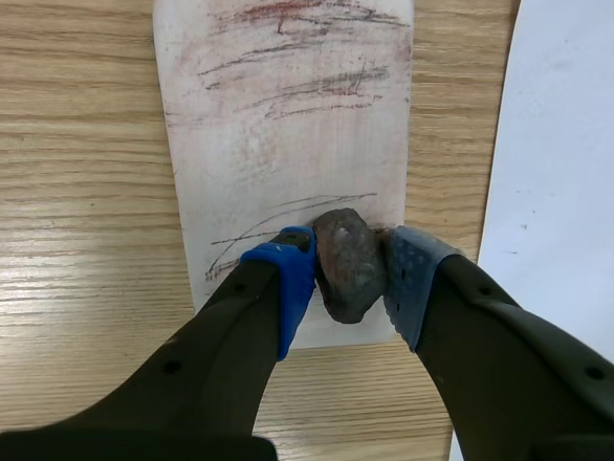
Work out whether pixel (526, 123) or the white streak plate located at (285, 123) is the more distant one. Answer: The farther one is pixel (526, 123).
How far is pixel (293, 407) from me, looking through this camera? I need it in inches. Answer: Roughly 5.8 in from the viewpoint.
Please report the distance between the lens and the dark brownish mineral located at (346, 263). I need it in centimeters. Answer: I'd estimate 11.6 cm.
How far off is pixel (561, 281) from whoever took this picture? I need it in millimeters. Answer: Roughly 139 mm.
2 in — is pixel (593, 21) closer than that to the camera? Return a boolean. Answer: False
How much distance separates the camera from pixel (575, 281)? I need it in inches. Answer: Depth: 5.5 in.
